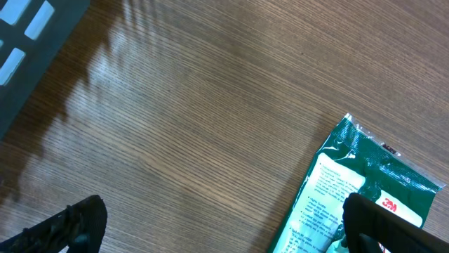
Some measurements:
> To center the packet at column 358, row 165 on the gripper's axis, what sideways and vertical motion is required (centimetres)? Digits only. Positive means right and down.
[13.4, 6.3]
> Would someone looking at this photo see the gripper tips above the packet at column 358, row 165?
no
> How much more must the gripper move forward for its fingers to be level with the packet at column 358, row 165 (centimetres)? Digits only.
11.8
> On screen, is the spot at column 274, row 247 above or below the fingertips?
below
